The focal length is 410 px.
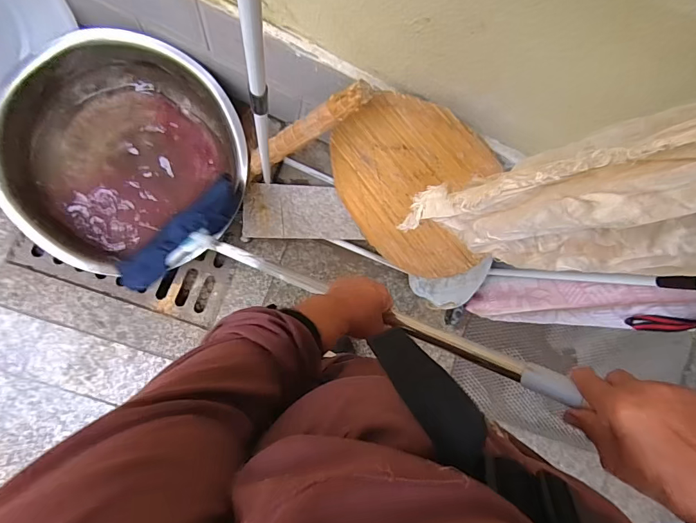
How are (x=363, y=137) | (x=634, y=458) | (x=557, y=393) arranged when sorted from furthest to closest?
1. (x=363, y=137)
2. (x=557, y=393)
3. (x=634, y=458)

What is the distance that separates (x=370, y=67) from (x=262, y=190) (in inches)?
18.34

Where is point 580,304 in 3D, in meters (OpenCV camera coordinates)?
(0.492, 0.090, 0.834)

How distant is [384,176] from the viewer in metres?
0.961

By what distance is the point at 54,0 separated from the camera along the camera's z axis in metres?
1.000

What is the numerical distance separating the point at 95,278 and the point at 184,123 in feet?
1.542

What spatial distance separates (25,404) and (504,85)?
1275 millimetres

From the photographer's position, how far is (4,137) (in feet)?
3.186

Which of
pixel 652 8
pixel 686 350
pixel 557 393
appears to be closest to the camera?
pixel 557 393

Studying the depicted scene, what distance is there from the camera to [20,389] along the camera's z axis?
1027mm

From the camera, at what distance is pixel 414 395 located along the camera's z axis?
9.49 inches

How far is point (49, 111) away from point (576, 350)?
1.674 metres

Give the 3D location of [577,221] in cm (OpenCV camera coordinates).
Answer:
(18.4, -3.2, 31.7)

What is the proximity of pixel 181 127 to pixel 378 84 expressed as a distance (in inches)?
22.80

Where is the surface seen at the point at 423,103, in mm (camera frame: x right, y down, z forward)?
(147, -304, 779)

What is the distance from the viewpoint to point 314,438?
0.654 feet

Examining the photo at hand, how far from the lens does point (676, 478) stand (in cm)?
25.3

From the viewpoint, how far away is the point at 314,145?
3.928 feet

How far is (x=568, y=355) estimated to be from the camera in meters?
1.342

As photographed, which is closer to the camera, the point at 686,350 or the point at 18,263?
the point at 18,263

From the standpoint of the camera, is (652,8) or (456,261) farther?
(456,261)

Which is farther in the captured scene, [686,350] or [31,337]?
[686,350]

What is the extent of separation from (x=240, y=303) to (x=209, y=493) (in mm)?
1001
